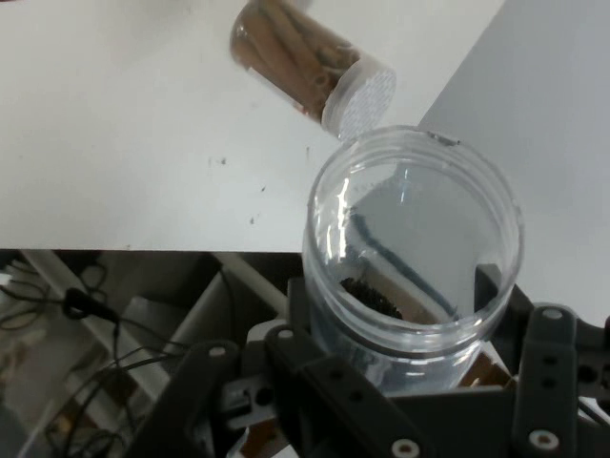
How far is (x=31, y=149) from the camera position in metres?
0.379

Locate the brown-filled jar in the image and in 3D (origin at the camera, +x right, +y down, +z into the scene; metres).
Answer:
(305, 62), at (0.000, -0.122, 0.423)

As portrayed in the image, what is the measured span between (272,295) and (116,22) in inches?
38.58

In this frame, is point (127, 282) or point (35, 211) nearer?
point (35, 211)

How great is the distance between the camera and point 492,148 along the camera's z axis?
1.127 meters

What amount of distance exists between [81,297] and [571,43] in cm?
92.7

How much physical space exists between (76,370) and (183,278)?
37.3 centimetres

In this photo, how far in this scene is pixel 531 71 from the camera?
1.080 metres

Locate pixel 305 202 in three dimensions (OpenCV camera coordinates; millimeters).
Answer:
(-1, -34, 752)

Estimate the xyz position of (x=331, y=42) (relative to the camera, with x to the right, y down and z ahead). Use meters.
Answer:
(0.018, -0.137, 0.425)

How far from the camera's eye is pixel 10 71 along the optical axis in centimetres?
33.4

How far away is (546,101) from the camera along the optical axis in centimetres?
107.4

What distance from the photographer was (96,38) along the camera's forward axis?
0.364m

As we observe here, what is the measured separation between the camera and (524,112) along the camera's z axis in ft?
3.586

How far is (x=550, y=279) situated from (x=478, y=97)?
37.4cm

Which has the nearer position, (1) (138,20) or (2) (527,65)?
(1) (138,20)

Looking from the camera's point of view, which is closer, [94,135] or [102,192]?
[94,135]

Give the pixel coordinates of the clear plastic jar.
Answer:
(410, 259)

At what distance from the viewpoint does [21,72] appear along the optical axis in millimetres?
340
